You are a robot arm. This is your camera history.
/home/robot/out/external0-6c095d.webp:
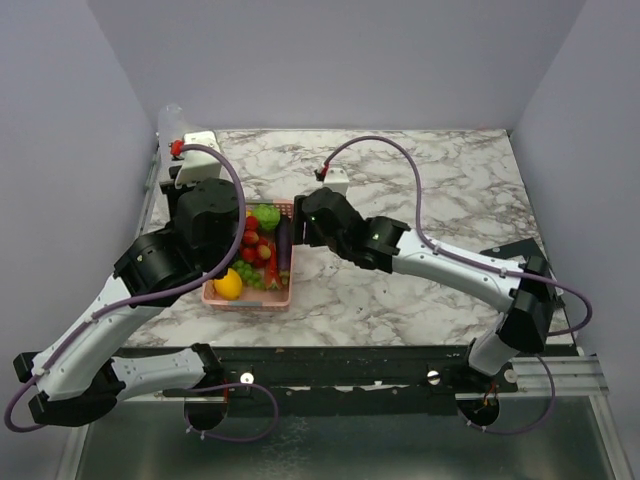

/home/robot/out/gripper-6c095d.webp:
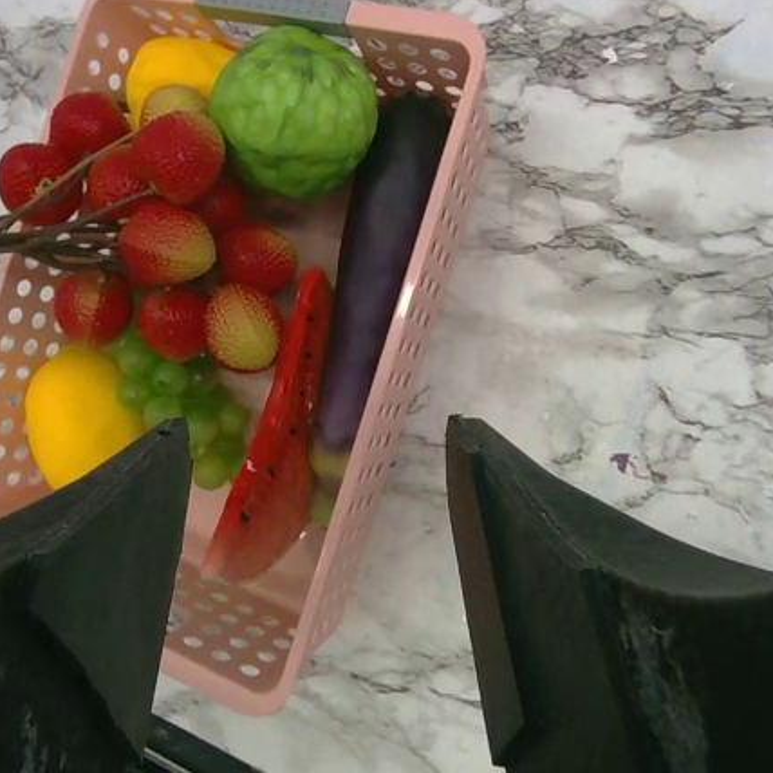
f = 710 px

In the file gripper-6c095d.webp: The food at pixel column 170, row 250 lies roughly 6.7 inches from the fingertips.
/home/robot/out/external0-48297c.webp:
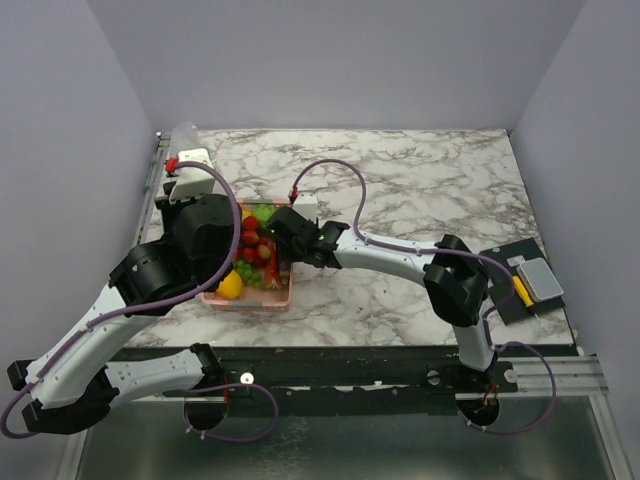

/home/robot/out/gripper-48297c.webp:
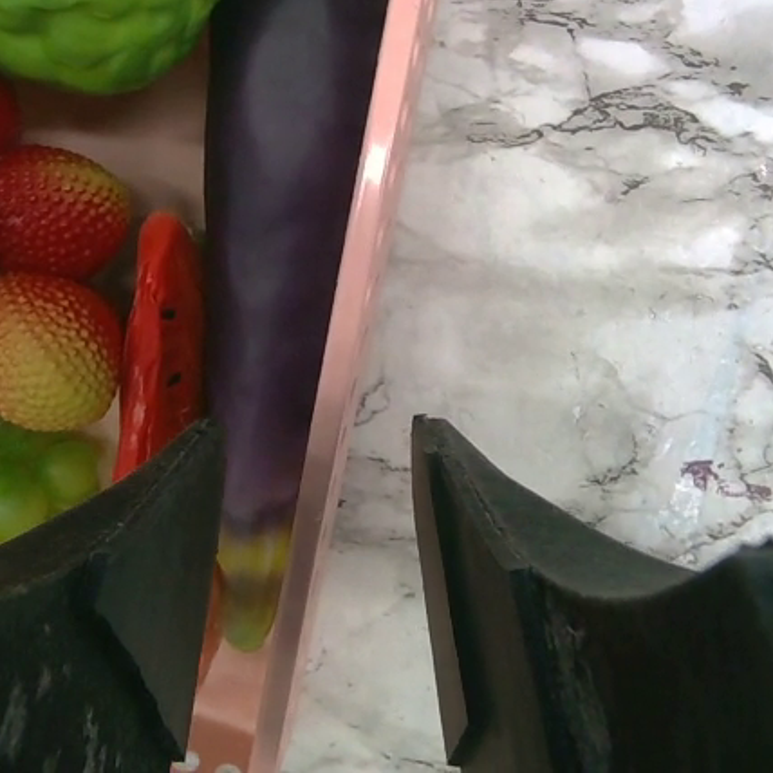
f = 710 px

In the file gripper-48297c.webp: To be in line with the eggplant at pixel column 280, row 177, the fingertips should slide 0.4 inches to the left.
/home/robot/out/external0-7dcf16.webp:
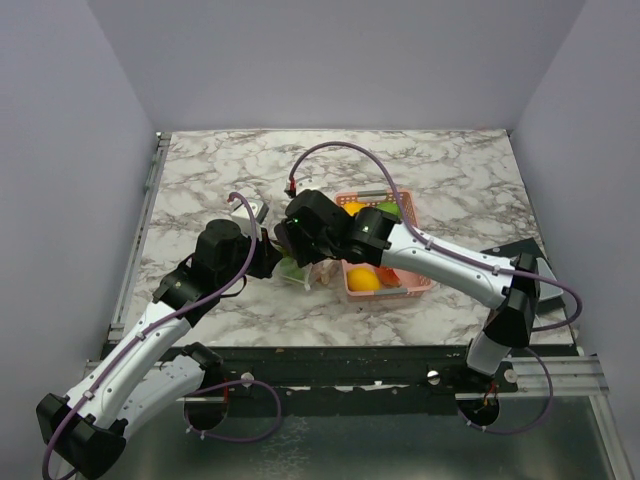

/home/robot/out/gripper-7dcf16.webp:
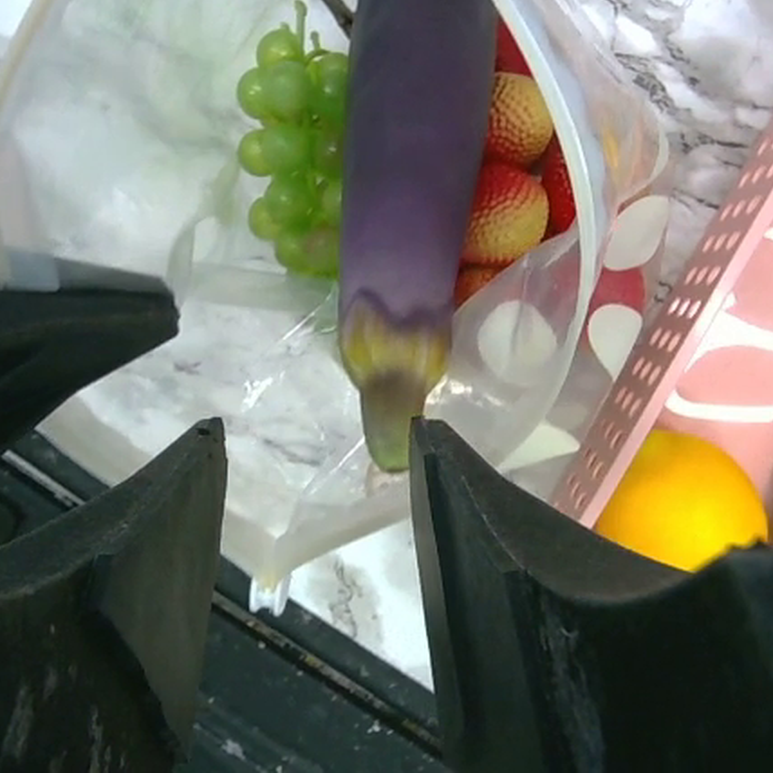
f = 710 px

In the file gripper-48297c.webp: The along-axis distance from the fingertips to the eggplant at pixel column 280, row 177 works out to 2.3 inches.
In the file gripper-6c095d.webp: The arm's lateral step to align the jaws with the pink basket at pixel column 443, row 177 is 1.7 inches to the right.
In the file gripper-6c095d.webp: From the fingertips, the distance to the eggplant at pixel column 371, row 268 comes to 7.2 inches.
